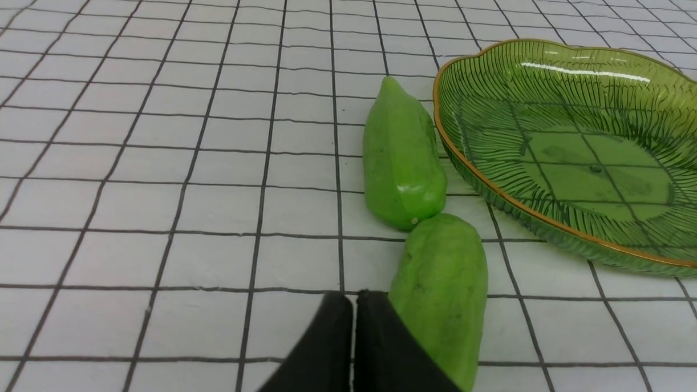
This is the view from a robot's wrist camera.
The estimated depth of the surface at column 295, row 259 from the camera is 11.1 inches.
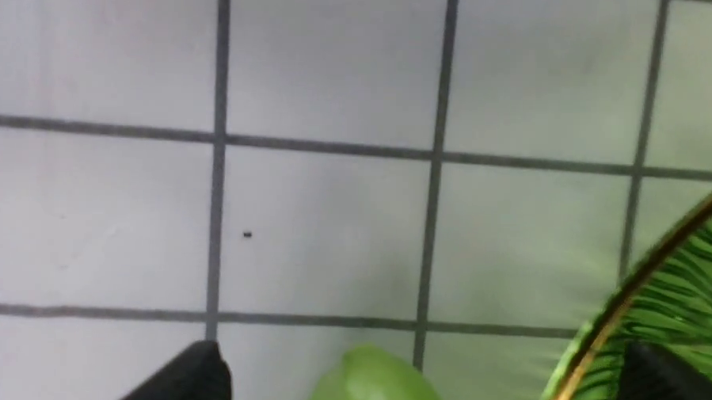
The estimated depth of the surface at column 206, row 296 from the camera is 6.4 inches.
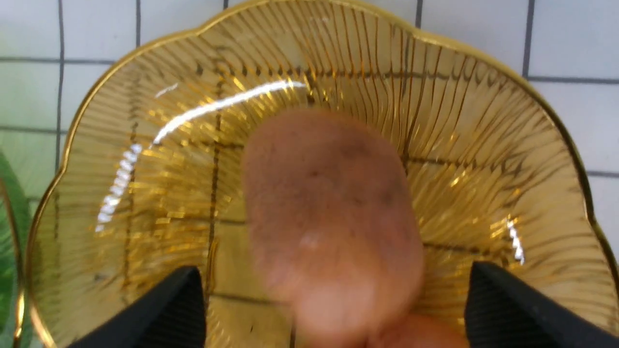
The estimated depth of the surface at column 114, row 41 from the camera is 9.4 inches.
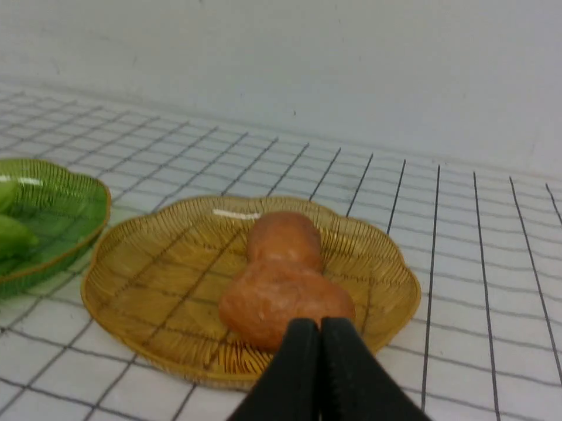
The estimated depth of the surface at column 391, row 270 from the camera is 17.5 inches.
